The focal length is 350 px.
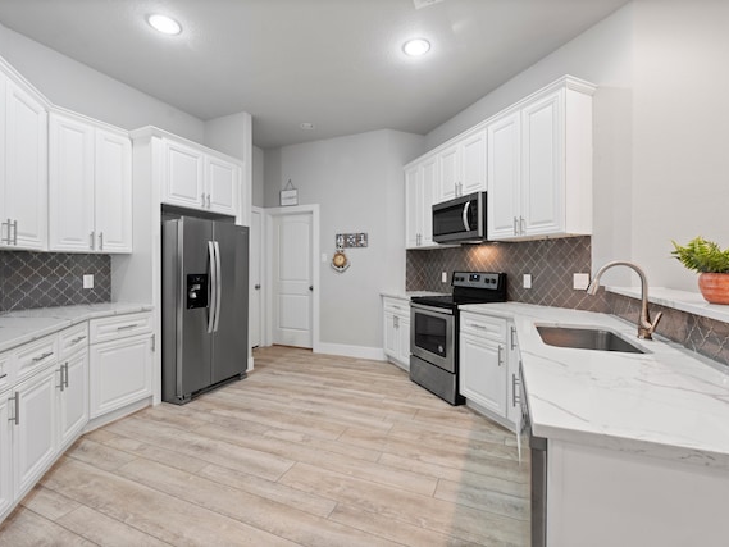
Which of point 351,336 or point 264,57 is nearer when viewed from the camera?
point 264,57

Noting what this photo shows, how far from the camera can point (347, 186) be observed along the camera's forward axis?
4.65 m

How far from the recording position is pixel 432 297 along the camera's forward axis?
3.46m

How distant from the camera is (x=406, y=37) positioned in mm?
2619

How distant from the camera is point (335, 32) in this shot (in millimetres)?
2584

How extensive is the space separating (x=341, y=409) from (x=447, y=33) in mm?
3056

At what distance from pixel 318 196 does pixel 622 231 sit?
3580 millimetres

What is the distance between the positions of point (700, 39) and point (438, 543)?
9.89 feet

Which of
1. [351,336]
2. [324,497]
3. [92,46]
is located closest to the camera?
[324,497]

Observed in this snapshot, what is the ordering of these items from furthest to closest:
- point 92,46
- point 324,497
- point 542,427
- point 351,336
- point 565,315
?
point 351,336 → point 92,46 → point 565,315 → point 324,497 → point 542,427

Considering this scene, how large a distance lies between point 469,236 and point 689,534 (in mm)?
2612

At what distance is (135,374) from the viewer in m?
2.88

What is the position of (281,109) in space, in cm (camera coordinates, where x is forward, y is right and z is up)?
(387, -91, 181)

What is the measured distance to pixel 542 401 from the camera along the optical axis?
0.85 meters

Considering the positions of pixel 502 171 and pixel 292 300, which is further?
pixel 292 300

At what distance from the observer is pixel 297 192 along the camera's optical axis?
4.99 meters

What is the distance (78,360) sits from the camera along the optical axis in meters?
2.41

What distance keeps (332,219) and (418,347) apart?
2.19 meters

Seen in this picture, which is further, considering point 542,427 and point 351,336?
point 351,336

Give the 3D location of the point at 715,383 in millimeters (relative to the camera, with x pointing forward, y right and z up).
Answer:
(976, 1018, -319)

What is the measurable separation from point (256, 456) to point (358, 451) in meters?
0.64

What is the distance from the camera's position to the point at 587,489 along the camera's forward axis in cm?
73

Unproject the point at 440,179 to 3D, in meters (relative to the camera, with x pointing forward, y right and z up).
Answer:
(3.62, 0.80, 0.98)
